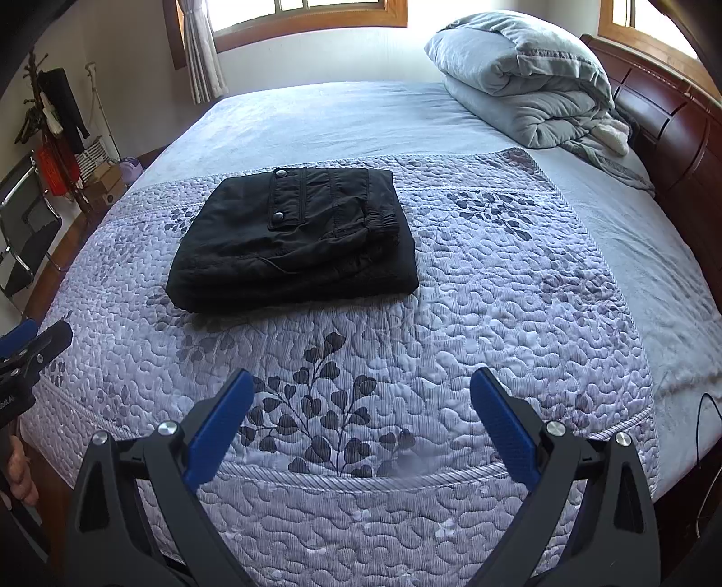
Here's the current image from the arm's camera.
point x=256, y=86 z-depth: 143.1cm
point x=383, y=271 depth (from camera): 32.8cm
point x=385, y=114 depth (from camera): 80.1cm
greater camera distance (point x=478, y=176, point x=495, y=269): Point x=478, y=176
